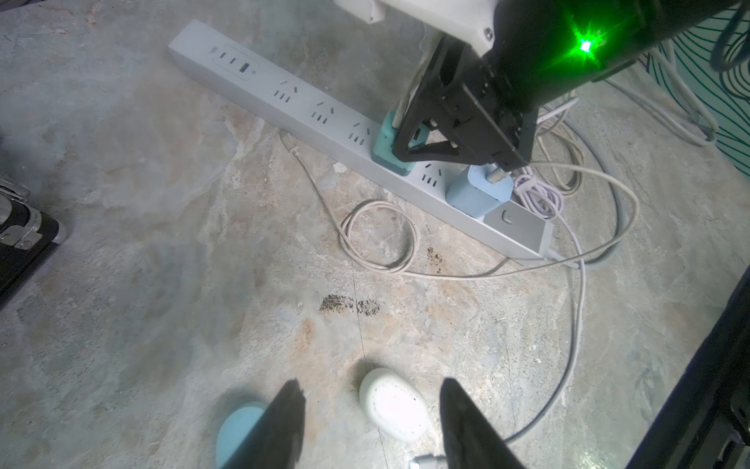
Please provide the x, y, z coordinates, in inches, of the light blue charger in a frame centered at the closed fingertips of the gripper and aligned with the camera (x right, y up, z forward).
(3.8, 3.5, 5.7)

